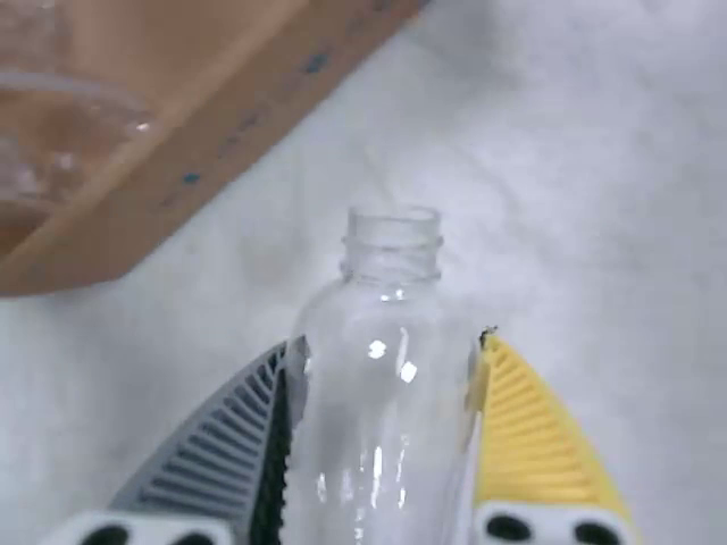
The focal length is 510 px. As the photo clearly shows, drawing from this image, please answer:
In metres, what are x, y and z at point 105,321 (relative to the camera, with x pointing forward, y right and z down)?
(0.178, -0.090, 0.017)

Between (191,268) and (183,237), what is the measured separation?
0.035ft

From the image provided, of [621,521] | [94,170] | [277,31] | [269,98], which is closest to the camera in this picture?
[621,521]

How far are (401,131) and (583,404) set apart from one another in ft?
0.336

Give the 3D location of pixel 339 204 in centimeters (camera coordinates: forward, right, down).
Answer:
(16.6, -0.9, -2.2)

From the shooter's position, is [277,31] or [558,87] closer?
[277,31]

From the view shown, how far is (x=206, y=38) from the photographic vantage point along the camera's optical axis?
16.6cm

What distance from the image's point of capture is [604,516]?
0.245 ft

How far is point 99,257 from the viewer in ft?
0.484

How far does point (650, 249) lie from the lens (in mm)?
153

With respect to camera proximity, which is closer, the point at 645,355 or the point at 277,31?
the point at 277,31

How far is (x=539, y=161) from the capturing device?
6.19 inches

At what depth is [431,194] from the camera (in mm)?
163

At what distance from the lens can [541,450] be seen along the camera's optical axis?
91 millimetres

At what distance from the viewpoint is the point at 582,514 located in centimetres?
7.5

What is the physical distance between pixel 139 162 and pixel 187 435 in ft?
0.209

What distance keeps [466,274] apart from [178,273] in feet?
0.316
